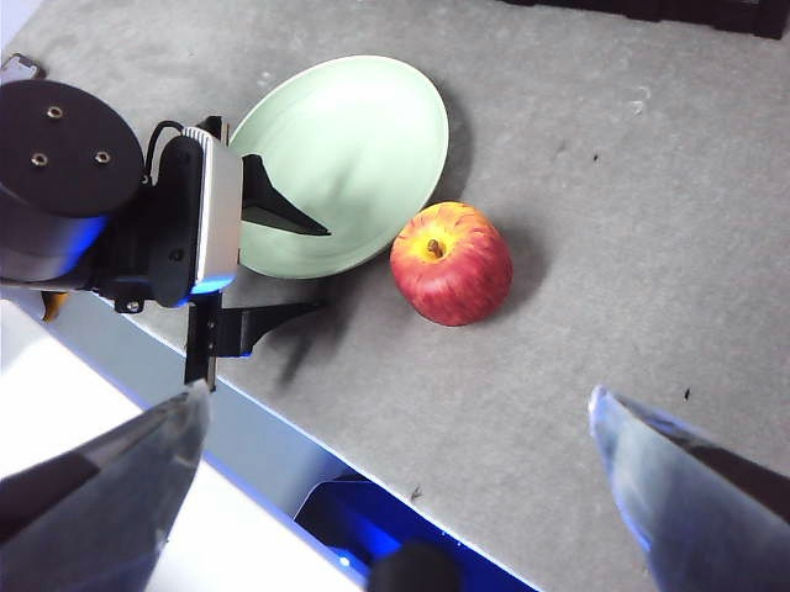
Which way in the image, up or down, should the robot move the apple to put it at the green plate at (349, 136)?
up
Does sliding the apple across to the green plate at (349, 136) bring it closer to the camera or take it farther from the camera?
farther
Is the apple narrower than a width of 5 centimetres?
no
